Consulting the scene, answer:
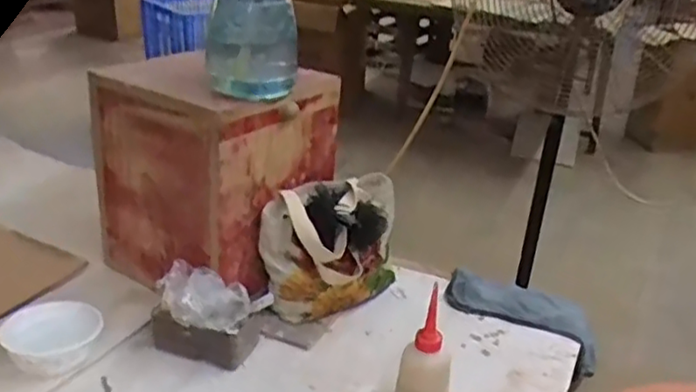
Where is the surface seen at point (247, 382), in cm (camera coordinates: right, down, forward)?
(-12.4, 23.2, 82.3)

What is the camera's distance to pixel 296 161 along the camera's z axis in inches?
36.98

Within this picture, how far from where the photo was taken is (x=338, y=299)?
93.6 centimetres

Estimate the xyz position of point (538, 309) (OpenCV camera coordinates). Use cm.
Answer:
(28.4, 16.9, 99.0)

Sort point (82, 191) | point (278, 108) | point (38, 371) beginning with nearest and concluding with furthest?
1. point (38, 371)
2. point (278, 108)
3. point (82, 191)

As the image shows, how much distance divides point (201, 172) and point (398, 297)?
0.374 m

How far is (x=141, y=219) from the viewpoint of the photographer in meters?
0.928

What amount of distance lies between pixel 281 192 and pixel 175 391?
28.5 centimetres

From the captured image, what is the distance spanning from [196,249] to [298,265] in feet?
0.455

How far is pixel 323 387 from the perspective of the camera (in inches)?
32.33

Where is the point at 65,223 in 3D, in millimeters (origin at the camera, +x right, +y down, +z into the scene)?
(-559, 54, 1309)

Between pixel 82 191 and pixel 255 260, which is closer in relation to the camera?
pixel 255 260

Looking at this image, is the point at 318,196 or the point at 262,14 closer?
the point at 262,14

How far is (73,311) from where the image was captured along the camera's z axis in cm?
83.2

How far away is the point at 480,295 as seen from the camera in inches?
39.66

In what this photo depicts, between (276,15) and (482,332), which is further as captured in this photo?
(482,332)

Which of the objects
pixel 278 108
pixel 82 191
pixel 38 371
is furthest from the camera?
pixel 82 191

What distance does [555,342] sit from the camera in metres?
0.924

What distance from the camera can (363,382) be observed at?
822mm

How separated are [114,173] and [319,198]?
292 millimetres

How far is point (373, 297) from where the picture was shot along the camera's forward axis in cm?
100.7

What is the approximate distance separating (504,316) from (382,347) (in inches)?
8.17

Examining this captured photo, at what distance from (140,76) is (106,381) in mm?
631
